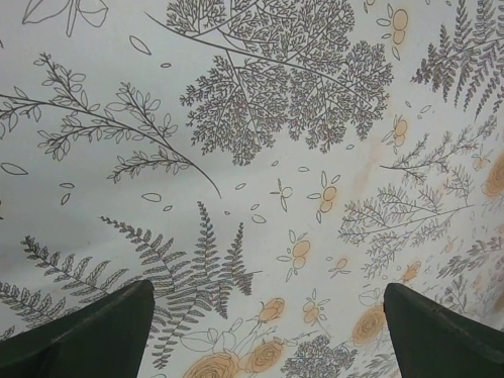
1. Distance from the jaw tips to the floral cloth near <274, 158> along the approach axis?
77 mm
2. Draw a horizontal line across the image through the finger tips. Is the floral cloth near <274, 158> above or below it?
above
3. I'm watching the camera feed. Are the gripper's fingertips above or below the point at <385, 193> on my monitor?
below
